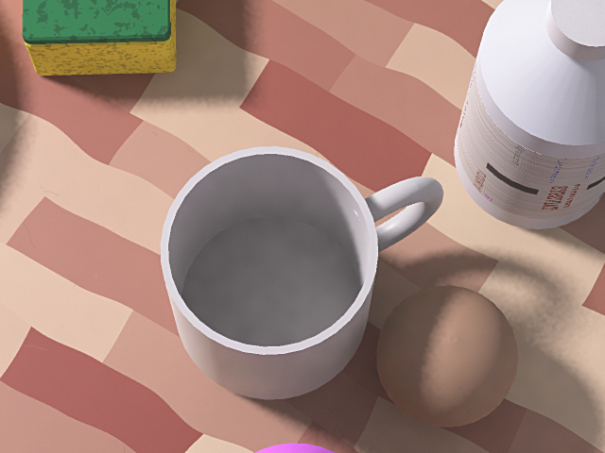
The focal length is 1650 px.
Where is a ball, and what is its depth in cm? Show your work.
Location: (446, 356)
Edge pixels: (376, 356), (517, 356)
Apparent size = 517 - 376 = 141 px
Real size: about 5.5 cm
Depth = focal length * real size / apparent size = 1650 * 5.5 / 141 = 64.4 cm
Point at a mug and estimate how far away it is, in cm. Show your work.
Location: (280, 266)
Edge pixels: (177, 195), (369, 306)
Apparent size = sqrt((369 - 177)^2 + (306 - 195)^2) = 222 px
Real size: about 8.5 cm
Depth = focal length * real size / apparent size = 1650 * 8.5 / 222 = 63.2 cm
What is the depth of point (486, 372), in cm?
63.7
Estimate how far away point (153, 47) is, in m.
0.70
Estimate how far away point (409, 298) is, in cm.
65.6
